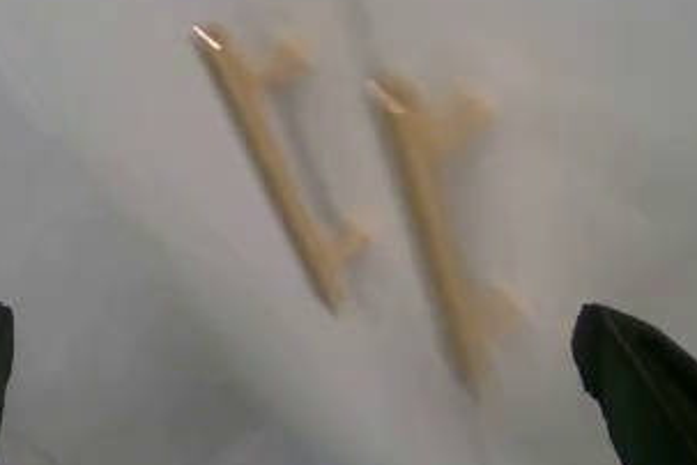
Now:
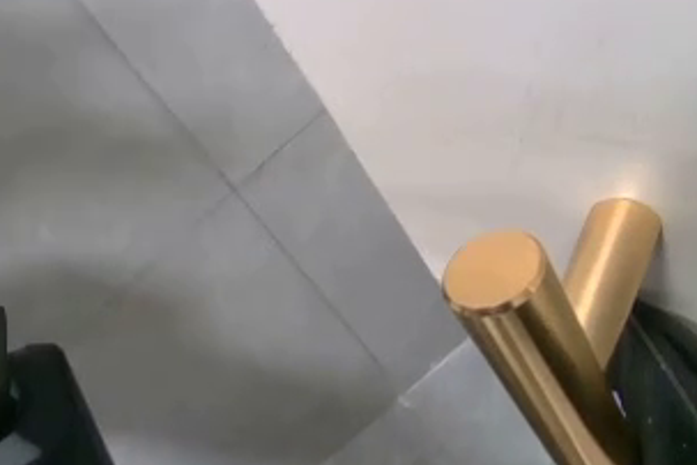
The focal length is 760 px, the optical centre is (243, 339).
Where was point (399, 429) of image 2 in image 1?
out of view
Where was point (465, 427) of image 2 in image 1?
out of view
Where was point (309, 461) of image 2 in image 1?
out of view
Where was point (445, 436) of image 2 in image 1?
out of view
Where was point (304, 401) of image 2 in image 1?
out of view
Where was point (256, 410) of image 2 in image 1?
out of view
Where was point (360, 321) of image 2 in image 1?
out of view
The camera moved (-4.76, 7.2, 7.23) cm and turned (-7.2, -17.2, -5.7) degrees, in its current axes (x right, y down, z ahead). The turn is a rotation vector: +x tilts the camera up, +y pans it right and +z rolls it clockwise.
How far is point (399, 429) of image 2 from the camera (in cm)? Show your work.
In image 1: out of view, so can't triangulate
Estimated depth ≈ 92.5 cm
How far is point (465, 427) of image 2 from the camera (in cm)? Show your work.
In image 1: out of view, so can't triangulate
Estimated depth ≈ 87.2 cm
